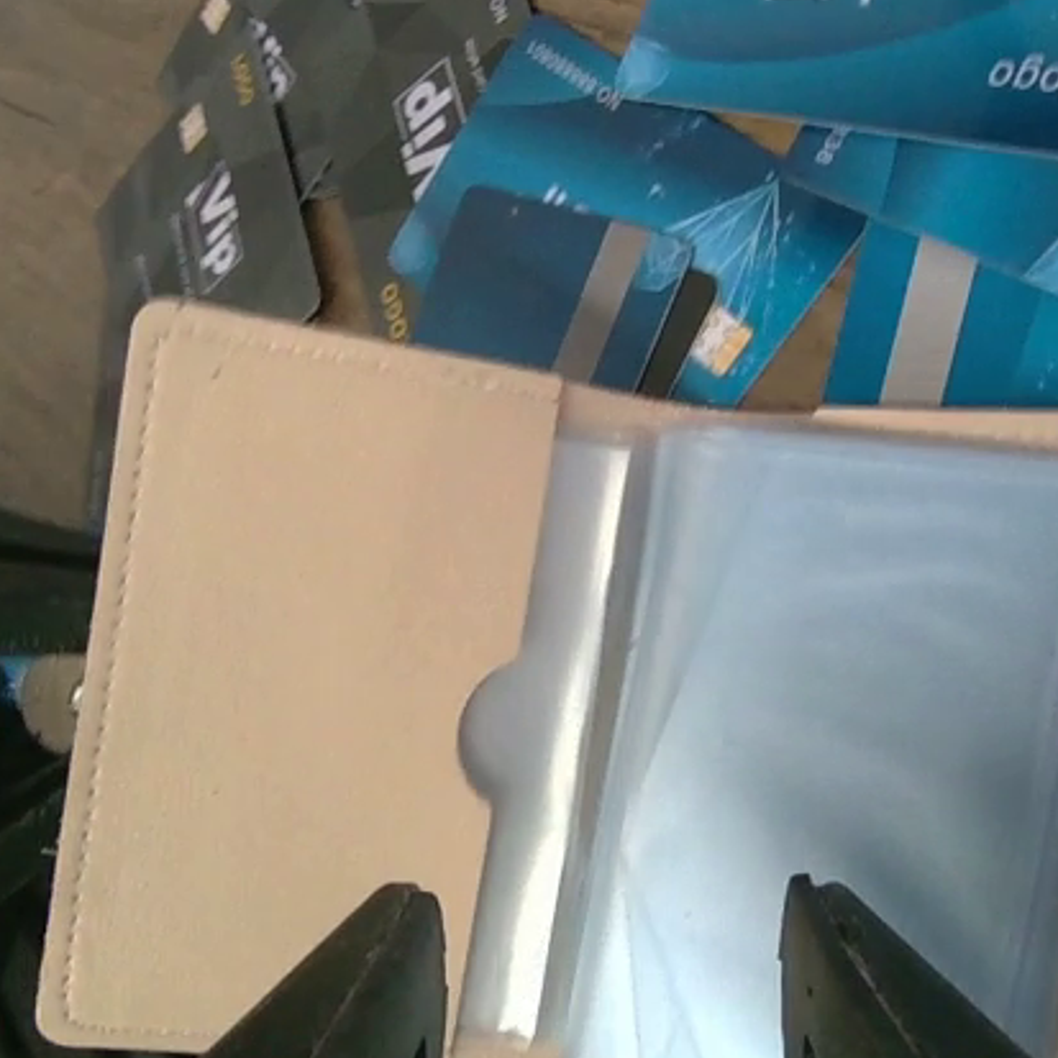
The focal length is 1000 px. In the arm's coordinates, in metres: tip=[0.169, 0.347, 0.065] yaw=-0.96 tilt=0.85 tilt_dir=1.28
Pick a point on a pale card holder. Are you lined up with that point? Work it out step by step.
Pale card holder: at (311, 598)
Spot straight below the gripper: (789, 903)
Error right in the picture ≈ -0.053 m
Error up in the picture ≈ 0.039 m
Picture right, in the arm's axes = (cos(yaw), sin(yaw)) = (cos(-0.96), sin(-0.96)) = (0.574, -0.819)
Picture up, in the arm's axes = (-sin(yaw), cos(yaw)) = (0.819, 0.574)
Move = error right * picture right + error up * picture up = -0.053 * (0.574, -0.819) + 0.039 * (0.819, 0.574) = (0.002, 0.066) m
New position = tip + move = (0.169, 0.347) + (0.002, 0.066) = (0.171, 0.413) m
Length of the move = sqrt(0.002^2 + 0.066^2) = 0.066 m
Lined up (within 0.02 m)? 0.066 >= 0.02, so no
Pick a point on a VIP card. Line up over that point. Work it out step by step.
VIP card: at (1023, 60)
Spot straight below the gripper: (789, 903)
Error right in the picture ≈ 0.035 m
Error up in the picture ≈ 0.110 m
Picture right, in the arm's axes = (cos(yaw), sin(yaw)) = (cos(-0.96), sin(-0.96)) = (0.574, -0.819)
Picture up, in the arm's axes = (-sin(yaw), cos(yaw)) = (0.819, 0.574)
Move = error right * picture right + error up * picture up = 0.035 * (0.574, -0.819) + 0.110 * (0.819, 0.574) = (0.110, 0.034) m
New position = tip + move = (0.169, 0.347) + (0.110, 0.034) = (0.279, 0.381) m
Length of the move = sqrt(0.110^2 + 0.034^2) = 0.115 m
Lined up to begin with (within 0.02 m)? 0.115 >= 0.02, so no
